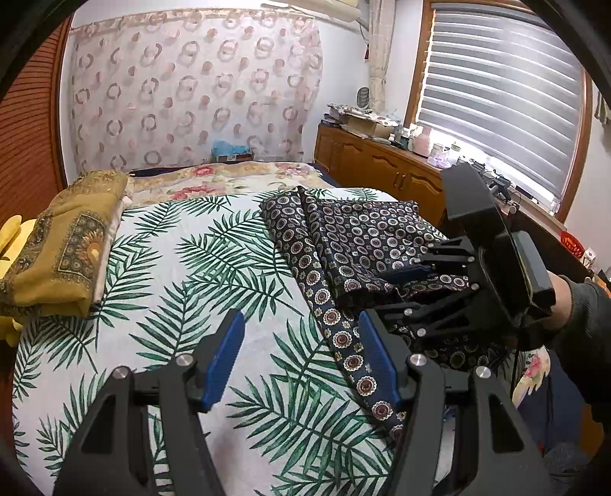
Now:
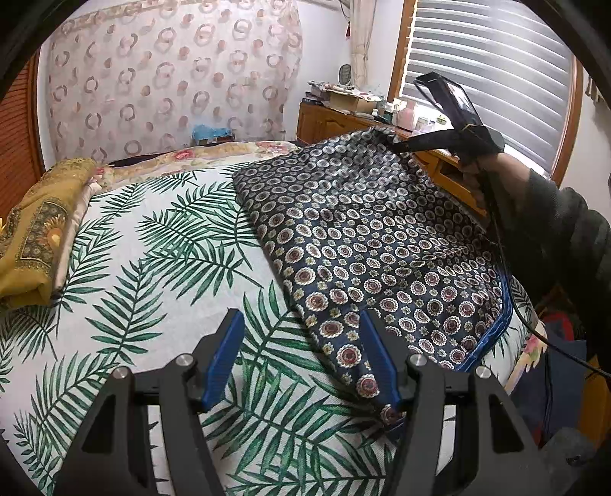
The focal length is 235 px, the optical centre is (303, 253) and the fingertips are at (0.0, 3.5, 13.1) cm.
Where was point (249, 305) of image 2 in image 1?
[292, 330]
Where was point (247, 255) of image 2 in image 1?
[287, 285]
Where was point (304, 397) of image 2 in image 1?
[340, 409]
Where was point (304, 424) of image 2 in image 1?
[340, 431]
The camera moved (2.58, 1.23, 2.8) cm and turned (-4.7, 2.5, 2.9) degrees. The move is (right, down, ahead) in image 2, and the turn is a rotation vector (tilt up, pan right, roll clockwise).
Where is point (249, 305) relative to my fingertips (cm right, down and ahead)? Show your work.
Match in image 1: (292, 330)
Lens distortion: too large to triangulate
Estimated depth ≈ 17.3 cm
Right of the camera ≈ -4.1 cm
Down from the camera ≈ 4.0 cm
Offset = (right, down, depth) - fingertips = (-4.1, 4.0, 17.3) - (0.0, 3.5, 13.1) = (-4.1, 0.5, 4.2) cm
Would closing now pinch that exact spot? no
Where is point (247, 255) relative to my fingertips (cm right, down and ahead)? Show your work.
Match in image 1: (287, 285)
Lens distortion: small
With the camera's turn undone = (287, 285) rotated by (4.7, -2.5, -2.9) degrees = (278, 267)
Disparity in x = 278 - 247 = 31 px
Pixels from centre = 278 - 303 = -25 px
Depth = (focal length * move right - pixels from centre * move ahead) / disparity = (235 * 2.58 - (-25) * 2.8) / 31 = (606.3 - (-70)) / 31 = 676.3 / 31 = 21.8 cm
Right of the camera ≈ -5.3 cm
Down from the camera ≈ 0.3 cm
Offset = (right, down, depth) - fingertips = (-5.3, 0.3, 21.8) - (0.0, 3.5, 13.1) = (-5.3, -3.2, 8.7) cm
Would closing now pinch that exact spot? no
